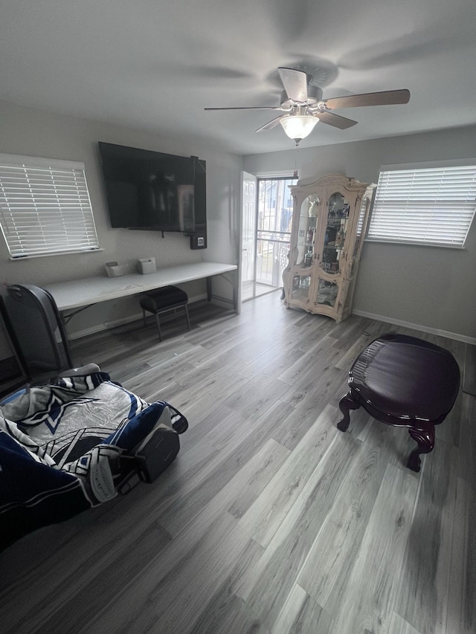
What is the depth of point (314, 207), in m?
3.492
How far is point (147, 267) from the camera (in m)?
3.180
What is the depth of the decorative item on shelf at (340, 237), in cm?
339.1
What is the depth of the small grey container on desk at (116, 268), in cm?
298.5
